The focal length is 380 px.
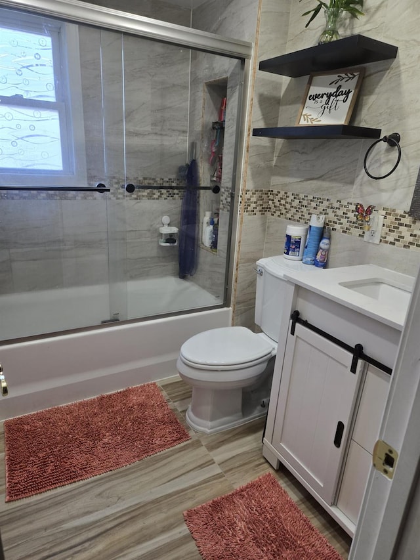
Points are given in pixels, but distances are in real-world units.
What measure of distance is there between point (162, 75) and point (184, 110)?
0.79 ft

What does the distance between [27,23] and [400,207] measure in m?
1.94

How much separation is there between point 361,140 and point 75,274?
1.81 metres

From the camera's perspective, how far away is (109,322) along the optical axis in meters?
2.20

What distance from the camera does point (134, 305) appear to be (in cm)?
236

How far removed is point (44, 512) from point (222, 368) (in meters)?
0.92

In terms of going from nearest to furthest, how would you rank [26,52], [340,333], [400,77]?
[340,333]
[400,77]
[26,52]

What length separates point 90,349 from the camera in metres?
2.10

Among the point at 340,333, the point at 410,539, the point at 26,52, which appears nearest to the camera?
the point at 410,539

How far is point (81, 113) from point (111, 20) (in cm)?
53

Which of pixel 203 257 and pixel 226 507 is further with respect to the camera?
pixel 203 257

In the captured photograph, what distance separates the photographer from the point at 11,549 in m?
1.34

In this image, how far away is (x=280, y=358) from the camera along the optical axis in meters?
1.59

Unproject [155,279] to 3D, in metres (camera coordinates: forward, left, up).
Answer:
(2.58, 0.38, 0.00)

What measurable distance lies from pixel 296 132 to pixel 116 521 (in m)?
1.87

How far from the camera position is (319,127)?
1671 millimetres

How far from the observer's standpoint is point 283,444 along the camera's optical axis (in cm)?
163

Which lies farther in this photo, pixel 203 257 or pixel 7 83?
pixel 203 257

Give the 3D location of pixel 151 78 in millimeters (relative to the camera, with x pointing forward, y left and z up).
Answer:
(2250, 348, 1206)

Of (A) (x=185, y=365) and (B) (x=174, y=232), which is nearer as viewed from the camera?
(A) (x=185, y=365)

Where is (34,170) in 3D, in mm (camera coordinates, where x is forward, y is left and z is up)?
(2123, 991, 619)

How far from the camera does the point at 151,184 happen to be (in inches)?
93.2

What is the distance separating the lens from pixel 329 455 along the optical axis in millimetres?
1381
